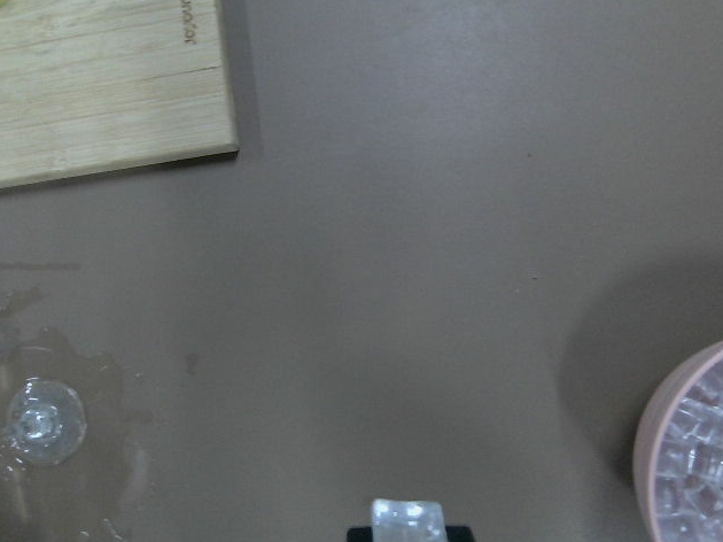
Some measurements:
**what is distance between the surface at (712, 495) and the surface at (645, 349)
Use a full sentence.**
Between the surface at (712, 495) and the surface at (645, 349), the distance is 10.3 cm.

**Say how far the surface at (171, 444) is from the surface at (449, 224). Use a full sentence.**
The surface at (171, 444) and the surface at (449, 224) sit about 28.1 cm from each other.

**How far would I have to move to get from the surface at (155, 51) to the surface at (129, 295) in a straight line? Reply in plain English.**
Straight-line distance, the surface at (155, 51) to the surface at (129, 295): 19.8 cm.

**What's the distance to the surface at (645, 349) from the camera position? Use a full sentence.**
The range from the camera to the surface at (645, 349) is 39.4 cm.

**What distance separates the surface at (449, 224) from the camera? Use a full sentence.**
The distance from the camera to the surface at (449, 224) is 41.2 cm.

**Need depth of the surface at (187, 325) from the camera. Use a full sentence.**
The surface at (187, 325) is at a depth of 42.8 cm.

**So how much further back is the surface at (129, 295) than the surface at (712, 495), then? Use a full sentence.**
The surface at (129, 295) is more remote from the camera than the surface at (712, 495) by 9.3 cm.

